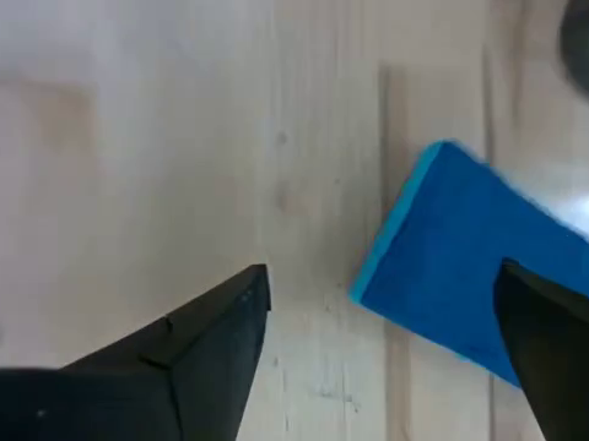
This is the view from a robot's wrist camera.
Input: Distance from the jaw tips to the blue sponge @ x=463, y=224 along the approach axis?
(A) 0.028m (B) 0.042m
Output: (A)
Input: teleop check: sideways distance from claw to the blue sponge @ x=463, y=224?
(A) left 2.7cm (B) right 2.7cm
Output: (B)
